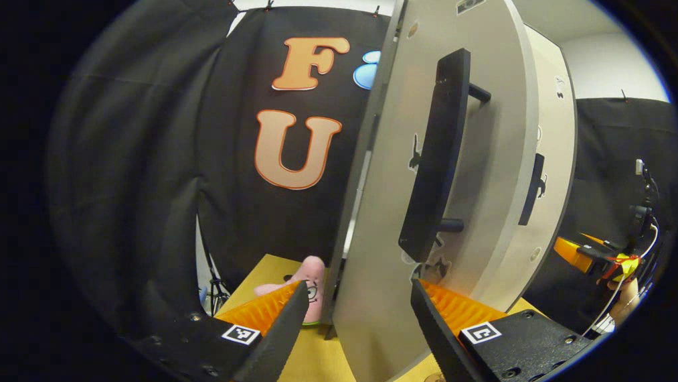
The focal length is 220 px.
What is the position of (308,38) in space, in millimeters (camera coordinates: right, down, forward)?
(-149, -709, 668)

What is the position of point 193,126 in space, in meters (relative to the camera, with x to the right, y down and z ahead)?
(-0.564, -0.261, 0.642)

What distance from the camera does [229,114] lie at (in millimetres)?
710

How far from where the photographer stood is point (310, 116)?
73.8cm

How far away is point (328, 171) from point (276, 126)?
10.70 inches

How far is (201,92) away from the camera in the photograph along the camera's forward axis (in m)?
0.639

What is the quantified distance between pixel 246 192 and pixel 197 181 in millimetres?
210

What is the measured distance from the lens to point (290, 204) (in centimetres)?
79.0

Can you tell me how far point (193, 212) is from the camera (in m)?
0.672

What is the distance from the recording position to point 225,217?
78.7 cm

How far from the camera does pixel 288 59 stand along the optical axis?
0.686 metres

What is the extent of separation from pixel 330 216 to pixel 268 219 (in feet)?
0.803

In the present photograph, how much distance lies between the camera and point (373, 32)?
0.678m

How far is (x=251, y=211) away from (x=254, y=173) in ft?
0.553

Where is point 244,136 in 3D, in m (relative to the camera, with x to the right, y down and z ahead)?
(-0.365, -0.229, 0.739)

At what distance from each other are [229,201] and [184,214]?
204mm

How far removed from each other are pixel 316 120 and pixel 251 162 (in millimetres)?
302

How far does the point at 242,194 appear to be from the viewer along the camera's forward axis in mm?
775
